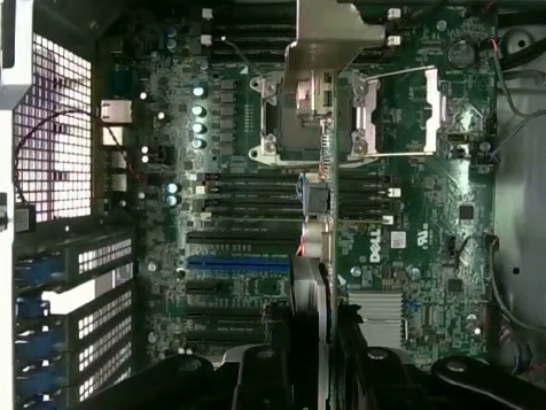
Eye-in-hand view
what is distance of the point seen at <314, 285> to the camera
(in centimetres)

14.6 cm.

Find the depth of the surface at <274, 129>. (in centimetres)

35.8 cm.

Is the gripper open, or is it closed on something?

Closed on a thin card

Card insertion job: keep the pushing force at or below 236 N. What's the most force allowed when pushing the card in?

The pushing force may be at most 236 N.

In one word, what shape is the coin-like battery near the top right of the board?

Round

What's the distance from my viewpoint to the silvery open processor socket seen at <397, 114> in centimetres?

35.2 cm.

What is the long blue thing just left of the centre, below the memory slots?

It is a blue expansion card slot on the motherboard.

